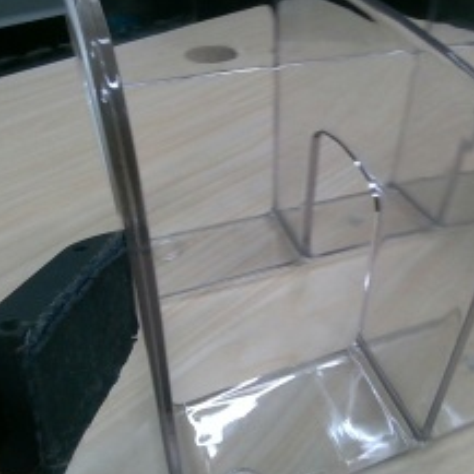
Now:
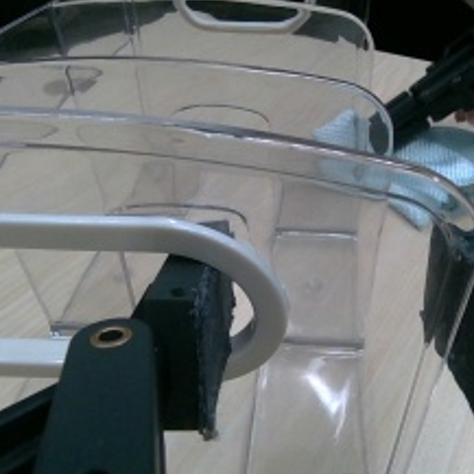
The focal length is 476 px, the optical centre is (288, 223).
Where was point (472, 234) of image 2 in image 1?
on the gripper
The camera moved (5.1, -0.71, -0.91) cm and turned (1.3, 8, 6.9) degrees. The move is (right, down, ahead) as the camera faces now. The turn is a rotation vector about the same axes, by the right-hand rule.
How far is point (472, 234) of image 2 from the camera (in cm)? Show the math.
In image 1: it moves with the camera, so can't triangulate
Depth ≈ 7.9 cm
